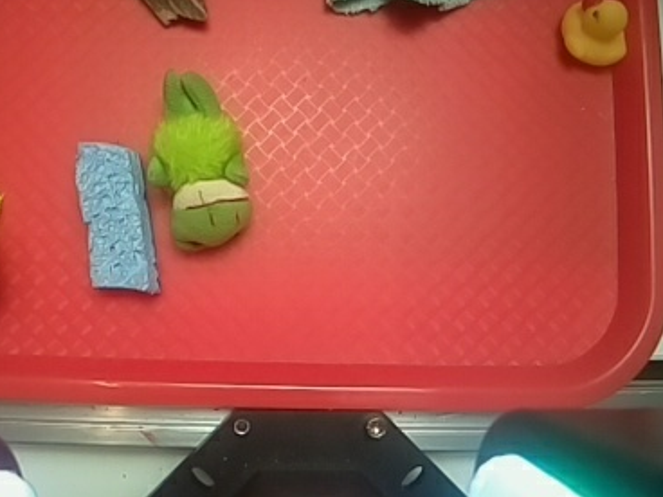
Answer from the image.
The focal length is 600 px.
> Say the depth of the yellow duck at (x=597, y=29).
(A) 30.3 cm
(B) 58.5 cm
(A) 30.3 cm
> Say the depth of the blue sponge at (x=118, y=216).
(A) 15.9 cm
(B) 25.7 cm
(B) 25.7 cm
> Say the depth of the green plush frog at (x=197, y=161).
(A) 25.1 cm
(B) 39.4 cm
(A) 25.1 cm
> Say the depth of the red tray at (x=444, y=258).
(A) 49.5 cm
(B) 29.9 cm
(B) 29.9 cm
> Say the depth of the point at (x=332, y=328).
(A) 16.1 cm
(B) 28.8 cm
(B) 28.8 cm
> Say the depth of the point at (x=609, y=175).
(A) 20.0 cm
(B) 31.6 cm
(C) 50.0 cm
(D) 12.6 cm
(B) 31.6 cm
